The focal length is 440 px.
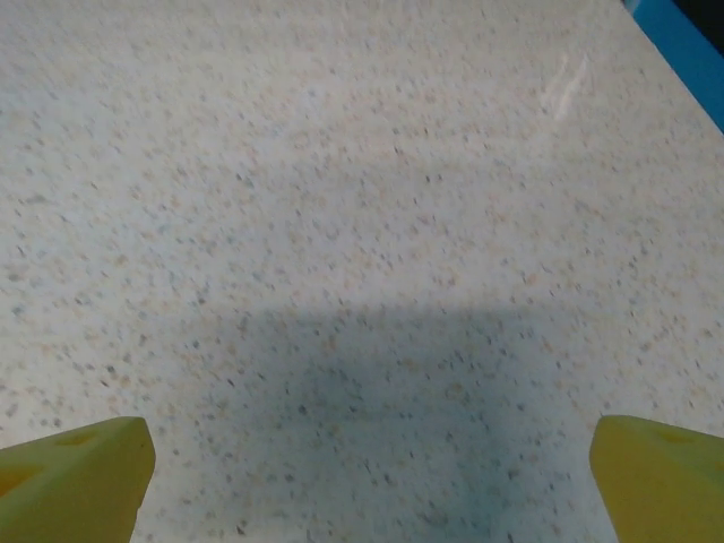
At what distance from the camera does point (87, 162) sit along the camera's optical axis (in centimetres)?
22.7

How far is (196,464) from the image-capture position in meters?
0.157

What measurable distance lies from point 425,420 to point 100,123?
0.759 ft

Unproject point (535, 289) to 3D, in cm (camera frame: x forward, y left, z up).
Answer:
(20.6, -8.0, -0.6)

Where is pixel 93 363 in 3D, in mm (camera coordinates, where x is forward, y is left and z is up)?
(173, 106, -35)

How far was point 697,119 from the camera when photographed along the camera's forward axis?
0.928 feet

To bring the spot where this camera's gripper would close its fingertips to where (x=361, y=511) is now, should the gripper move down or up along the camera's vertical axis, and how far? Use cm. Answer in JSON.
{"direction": "down", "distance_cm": 4.7}

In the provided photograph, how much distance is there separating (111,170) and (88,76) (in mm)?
83

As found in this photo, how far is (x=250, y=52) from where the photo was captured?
28.6 centimetres

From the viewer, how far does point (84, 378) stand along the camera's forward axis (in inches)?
6.68

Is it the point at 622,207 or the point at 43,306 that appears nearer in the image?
the point at 43,306

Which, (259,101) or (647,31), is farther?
(647,31)

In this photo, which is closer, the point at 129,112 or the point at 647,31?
the point at 129,112

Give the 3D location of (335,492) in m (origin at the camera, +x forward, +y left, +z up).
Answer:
(0.155, 0.010, -0.076)

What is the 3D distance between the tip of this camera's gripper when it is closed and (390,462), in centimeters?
7.7

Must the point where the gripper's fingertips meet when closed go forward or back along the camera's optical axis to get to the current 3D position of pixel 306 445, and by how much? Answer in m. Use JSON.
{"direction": "forward", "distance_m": 0.070}

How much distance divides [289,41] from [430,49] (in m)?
0.096

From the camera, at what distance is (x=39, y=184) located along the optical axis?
0.712 feet

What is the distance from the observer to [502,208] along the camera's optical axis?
23.1 cm

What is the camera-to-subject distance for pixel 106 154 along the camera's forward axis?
231mm

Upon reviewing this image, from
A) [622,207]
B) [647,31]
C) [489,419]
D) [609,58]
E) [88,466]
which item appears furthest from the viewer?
[647,31]

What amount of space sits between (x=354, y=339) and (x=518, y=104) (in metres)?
0.192

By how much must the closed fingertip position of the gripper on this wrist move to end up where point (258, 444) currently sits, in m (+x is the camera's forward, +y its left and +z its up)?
(0.069, 0.040, -0.027)

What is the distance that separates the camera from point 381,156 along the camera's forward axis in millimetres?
244

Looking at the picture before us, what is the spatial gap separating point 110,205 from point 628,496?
0.230 meters

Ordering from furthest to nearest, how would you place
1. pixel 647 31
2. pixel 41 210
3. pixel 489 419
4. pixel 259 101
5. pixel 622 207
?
pixel 647 31 > pixel 259 101 > pixel 622 207 > pixel 41 210 > pixel 489 419

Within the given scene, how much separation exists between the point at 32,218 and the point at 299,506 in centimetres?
18.0
